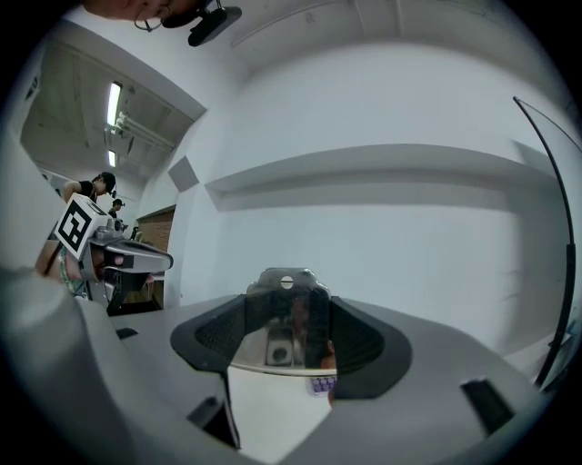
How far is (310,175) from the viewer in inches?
25.36

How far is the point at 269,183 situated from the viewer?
760 millimetres

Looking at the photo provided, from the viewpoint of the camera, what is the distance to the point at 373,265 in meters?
0.455

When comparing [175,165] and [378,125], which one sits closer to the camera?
[378,125]

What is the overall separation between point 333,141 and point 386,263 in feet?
1.618

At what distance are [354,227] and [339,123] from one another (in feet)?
1.401

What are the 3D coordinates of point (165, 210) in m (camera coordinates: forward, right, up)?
(1.454, -1.707, 0.258)

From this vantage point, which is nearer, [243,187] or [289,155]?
[289,155]

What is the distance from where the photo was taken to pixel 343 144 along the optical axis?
0.428 metres

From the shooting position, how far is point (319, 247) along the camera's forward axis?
0.563 metres

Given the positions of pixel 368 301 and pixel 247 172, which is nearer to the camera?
pixel 368 301

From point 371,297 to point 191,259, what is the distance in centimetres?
99.6

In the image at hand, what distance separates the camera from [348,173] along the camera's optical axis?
561mm

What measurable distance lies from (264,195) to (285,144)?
1.014 ft

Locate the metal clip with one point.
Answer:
[284, 312]

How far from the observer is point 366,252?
0.477 m

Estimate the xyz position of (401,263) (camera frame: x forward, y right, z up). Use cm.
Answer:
(41.0, 39.3, -12.5)

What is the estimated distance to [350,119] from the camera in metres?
0.434
